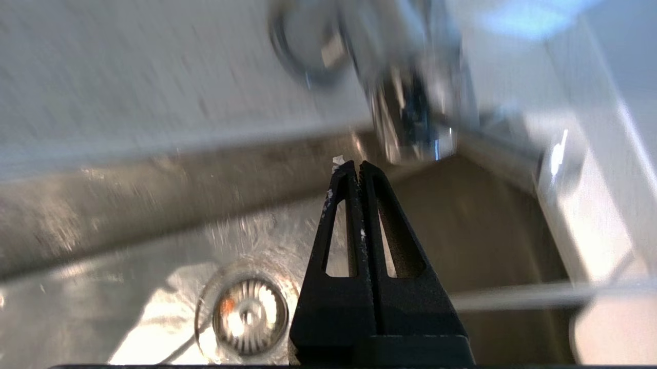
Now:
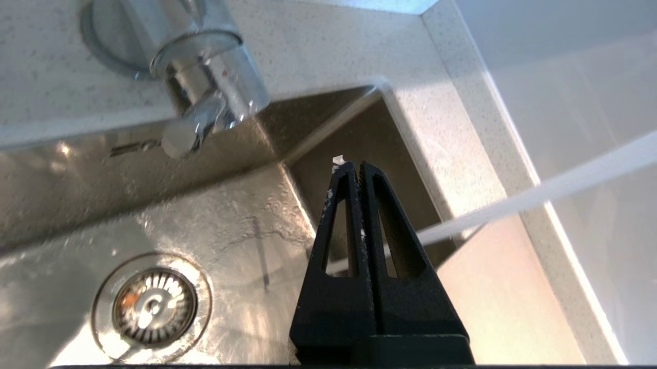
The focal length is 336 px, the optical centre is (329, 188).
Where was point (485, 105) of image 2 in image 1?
[615, 141]
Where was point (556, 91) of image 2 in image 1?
out of view
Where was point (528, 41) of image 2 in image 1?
out of view
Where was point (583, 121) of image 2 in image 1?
out of view
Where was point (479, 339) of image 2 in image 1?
out of view
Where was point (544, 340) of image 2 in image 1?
out of view
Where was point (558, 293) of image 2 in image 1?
out of view
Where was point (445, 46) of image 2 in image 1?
[570, 73]
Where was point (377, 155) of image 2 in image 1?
[491, 184]
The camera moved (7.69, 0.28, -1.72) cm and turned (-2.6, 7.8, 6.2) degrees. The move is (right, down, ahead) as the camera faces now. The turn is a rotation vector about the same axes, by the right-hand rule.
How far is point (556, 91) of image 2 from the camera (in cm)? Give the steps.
Same point in image 1: out of view, so can't triangulate
Depth ≈ 47.0 cm
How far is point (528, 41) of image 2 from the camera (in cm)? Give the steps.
Same point in image 1: out of view, so can't triangulate
Depth ≈ 47.1 cm
